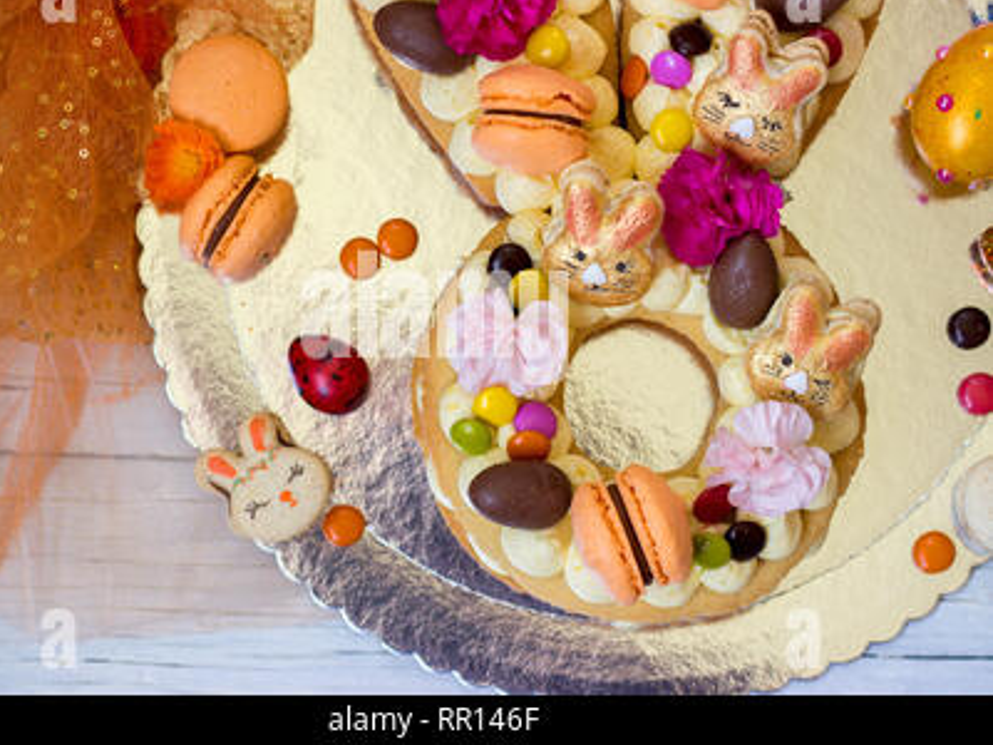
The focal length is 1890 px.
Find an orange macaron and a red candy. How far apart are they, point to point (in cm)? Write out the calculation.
Orange macaron: at (631, 532), depth: about 68.9 cm
Red candy: at (328, 373), depth: about 75.0 cm
Difference across the image: about 12.7 cm
Depth difference = 75.0 - 68.9 = 6.1 cm
Straight-line distance = sqrt(difference across the image^2 + depth difference^2) = sqrt(12.7^2 + 6.1^2) = 14.1 cm
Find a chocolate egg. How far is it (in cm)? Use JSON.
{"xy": [522, 495], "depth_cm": 69.7}
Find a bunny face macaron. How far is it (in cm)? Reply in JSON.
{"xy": [763, 95], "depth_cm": 70.1}
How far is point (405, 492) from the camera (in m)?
0.762
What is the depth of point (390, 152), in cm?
76.6
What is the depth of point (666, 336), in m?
0.742
